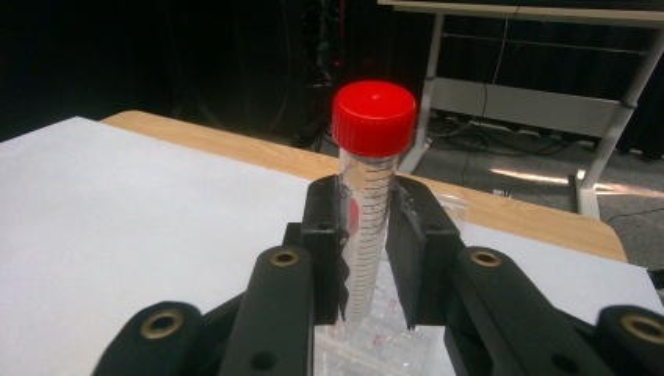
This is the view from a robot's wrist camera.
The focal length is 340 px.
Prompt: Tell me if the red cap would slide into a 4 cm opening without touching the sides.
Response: yes

